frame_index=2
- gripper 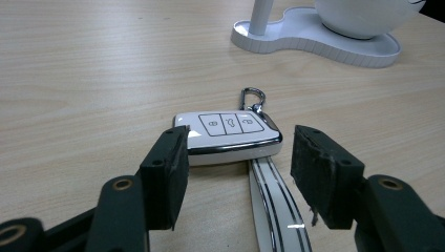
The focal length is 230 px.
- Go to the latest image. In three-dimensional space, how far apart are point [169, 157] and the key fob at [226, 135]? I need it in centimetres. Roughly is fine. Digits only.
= 6
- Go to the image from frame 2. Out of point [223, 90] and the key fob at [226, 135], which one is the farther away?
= point [223, 90]
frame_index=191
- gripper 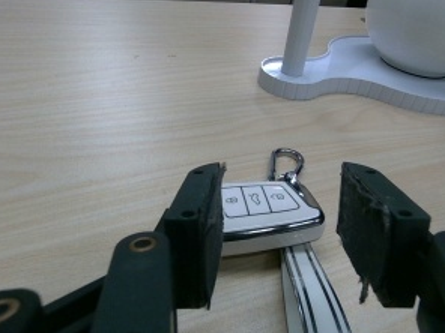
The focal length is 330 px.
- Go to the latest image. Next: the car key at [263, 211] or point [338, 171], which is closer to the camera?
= car key at [263, 211]
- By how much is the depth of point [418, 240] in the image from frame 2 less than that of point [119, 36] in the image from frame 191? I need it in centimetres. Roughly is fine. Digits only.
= 31
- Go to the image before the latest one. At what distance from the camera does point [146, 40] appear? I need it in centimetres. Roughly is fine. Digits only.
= 25
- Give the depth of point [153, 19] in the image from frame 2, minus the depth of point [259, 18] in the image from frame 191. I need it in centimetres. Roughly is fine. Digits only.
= -16
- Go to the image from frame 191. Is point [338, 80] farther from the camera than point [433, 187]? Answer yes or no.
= Yes
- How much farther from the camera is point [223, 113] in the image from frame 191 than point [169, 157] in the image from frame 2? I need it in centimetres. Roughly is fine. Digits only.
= 17
